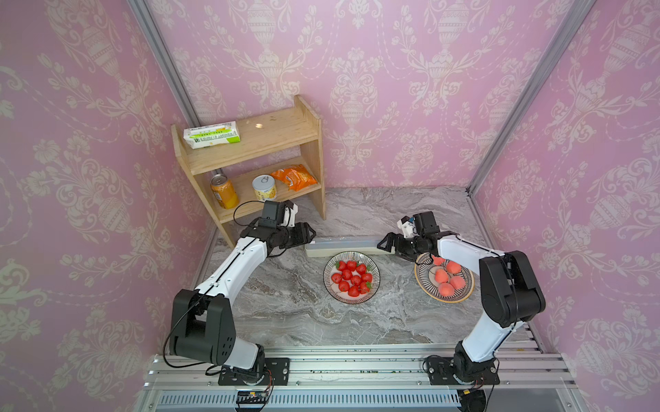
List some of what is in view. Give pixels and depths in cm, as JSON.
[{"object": "orange drink can", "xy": [223, 190], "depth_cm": 79.8}]
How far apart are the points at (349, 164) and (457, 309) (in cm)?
71.0
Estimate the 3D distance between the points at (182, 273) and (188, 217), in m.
0.207
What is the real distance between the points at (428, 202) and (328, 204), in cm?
46.3
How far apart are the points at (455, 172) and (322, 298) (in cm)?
83.7
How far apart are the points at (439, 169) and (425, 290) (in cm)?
58.3
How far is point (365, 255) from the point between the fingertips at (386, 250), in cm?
8.0
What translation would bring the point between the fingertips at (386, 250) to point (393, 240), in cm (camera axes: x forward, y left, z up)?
-8.6, -0.5, 4.5
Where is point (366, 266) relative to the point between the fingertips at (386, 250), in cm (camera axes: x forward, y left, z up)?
-0.7, 7.6, -6.0
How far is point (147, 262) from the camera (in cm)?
76.0
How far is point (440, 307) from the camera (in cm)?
87.7
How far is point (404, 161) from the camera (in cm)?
114.2
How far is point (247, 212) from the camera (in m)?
0.876
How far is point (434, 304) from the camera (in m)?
0.880
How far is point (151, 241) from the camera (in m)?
0.773
